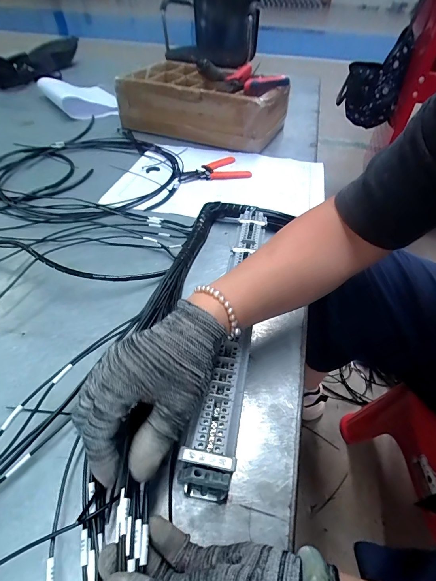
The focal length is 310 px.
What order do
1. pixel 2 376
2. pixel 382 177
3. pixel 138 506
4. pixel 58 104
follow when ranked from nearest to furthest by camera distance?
pixel 138 506
pixel 382 177
pixel 2 376
pixel 58 104

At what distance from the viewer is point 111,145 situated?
31.89 inches

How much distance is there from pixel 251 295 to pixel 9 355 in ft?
0.953

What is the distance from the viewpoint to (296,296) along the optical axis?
299mm

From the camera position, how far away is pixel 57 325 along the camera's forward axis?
1.261 ft

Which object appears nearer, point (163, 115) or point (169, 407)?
point (169, 407)

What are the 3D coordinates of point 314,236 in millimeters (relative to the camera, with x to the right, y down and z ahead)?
(93, -52, 296)

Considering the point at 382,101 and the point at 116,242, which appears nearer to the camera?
the point at 116,242

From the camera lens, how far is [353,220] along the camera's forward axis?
0.980 ft

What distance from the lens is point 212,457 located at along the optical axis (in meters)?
0.236

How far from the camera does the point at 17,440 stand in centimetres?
26.5

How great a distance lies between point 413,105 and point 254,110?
2.219ft

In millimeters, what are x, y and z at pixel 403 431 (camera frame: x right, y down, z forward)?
(312, 237, 512)

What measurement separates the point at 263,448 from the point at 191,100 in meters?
0.808

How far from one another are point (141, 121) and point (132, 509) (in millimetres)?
924

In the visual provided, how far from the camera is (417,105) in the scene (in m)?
1.032

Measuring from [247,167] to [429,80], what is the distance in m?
0.777

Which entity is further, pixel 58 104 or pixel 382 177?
pixel 58 104

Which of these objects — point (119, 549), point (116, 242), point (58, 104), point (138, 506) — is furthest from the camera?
point (58, 104)

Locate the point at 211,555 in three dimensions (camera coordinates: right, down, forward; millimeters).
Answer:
(-4, 180, 209)

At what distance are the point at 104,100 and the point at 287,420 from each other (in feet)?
4.723

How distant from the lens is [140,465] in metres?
0.208

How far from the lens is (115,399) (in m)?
0.211
